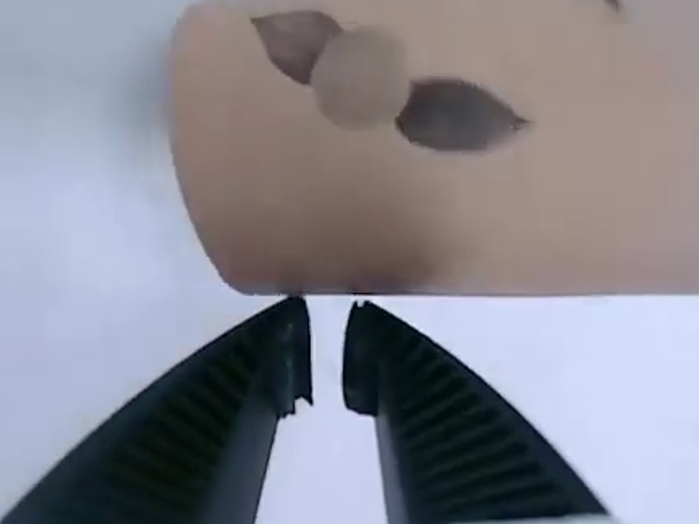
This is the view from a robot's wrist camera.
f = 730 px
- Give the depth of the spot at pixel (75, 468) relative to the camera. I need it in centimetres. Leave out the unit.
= 9.3
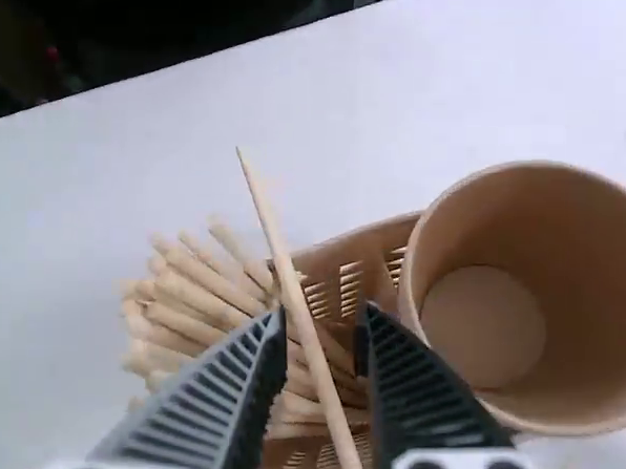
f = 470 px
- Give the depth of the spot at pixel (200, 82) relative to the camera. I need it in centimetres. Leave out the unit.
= 36.4
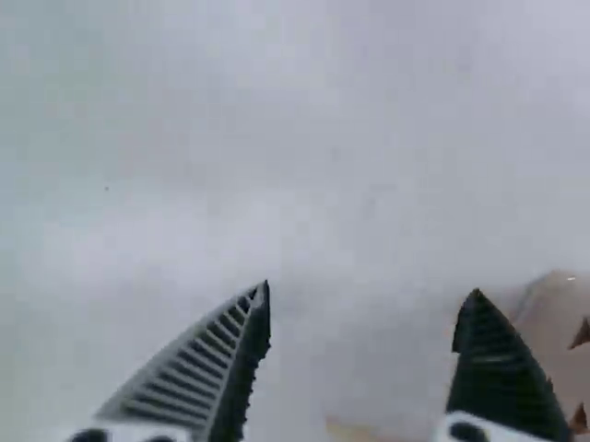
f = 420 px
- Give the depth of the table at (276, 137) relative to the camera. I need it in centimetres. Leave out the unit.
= 16.0
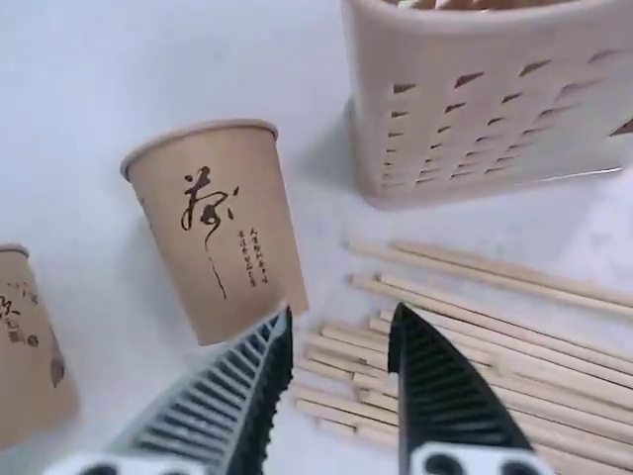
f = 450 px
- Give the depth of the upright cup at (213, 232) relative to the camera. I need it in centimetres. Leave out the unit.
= 17.6
